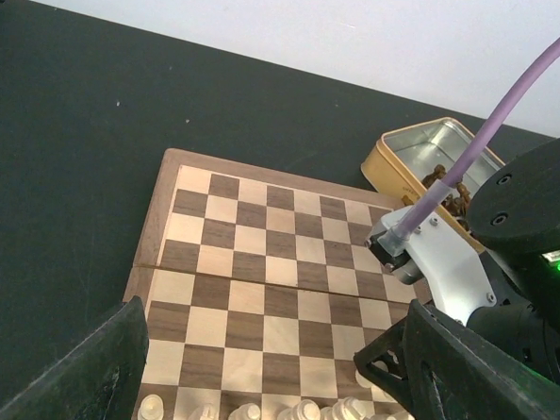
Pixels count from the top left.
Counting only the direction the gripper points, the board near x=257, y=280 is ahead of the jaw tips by 19.1 centimetres.
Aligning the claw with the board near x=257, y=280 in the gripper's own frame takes 1.8 centimetres to the left and 13.8 centimetres down.
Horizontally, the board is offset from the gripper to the left.
